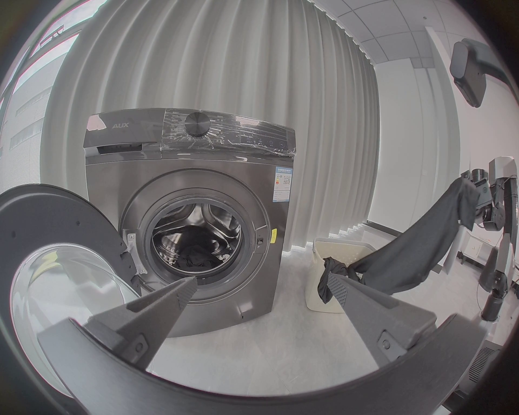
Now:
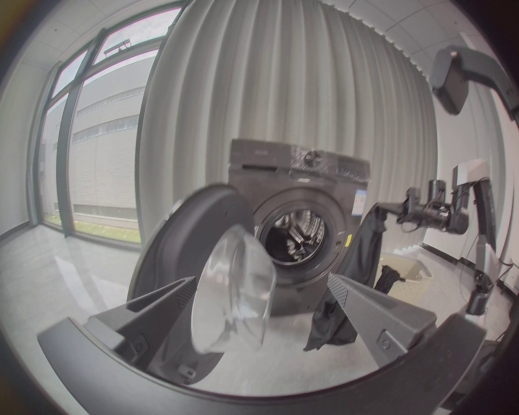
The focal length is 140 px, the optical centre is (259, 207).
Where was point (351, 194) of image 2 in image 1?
[269, 174]
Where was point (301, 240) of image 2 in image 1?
[224, 236]
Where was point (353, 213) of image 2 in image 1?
[275, 199]
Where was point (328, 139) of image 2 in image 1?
[252, 113]
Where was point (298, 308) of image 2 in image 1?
[230, 321]
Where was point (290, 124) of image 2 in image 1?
[206, 97]
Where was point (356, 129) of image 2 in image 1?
[288, 104]
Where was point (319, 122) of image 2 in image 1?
[242, 95]
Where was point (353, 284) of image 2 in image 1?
on the gripper
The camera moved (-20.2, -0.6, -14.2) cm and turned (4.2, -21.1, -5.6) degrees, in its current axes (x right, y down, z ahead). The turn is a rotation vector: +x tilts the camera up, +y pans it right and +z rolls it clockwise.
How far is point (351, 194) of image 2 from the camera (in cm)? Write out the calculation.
In image 1: (269, 174)
Lens distortion: too large to triangulate
Estimated depth: about 51.7 cm
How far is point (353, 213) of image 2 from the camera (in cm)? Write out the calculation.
In image 1: (275, 199)
Lens distortion: too large to triangulate
Estimated depth: about 54.0 cm
